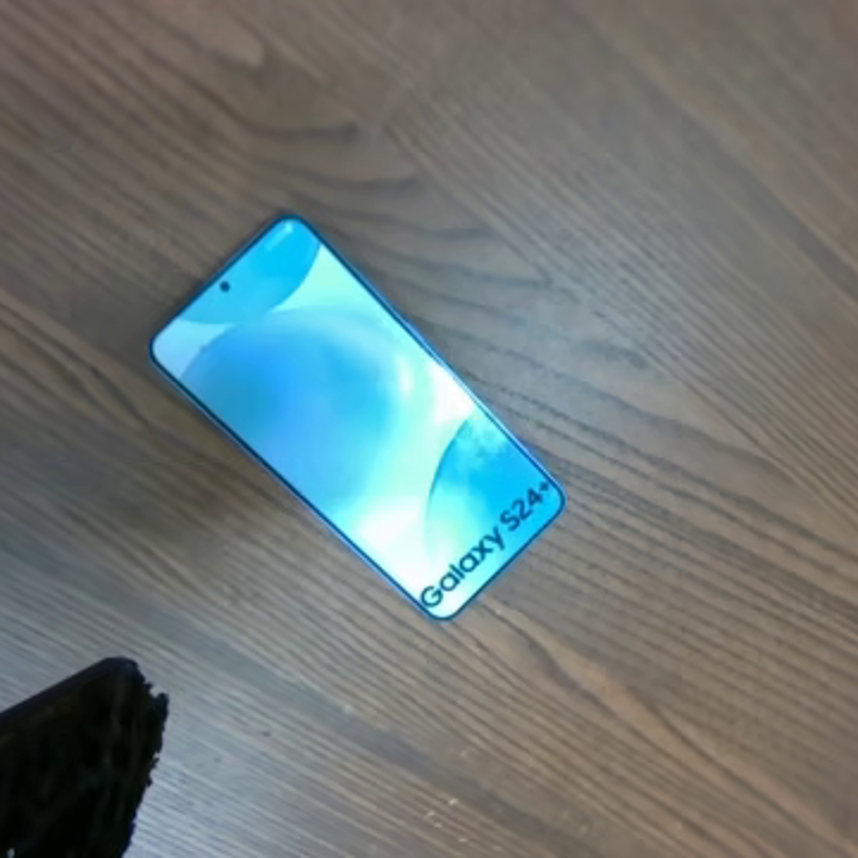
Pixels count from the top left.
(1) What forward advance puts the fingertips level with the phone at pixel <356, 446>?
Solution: approx. 19.3 cm
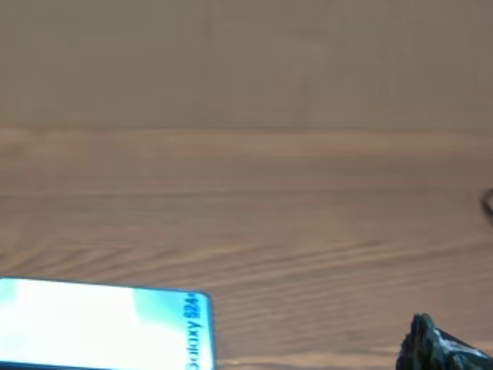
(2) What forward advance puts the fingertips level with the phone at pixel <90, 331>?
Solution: approx. 16.8 cm
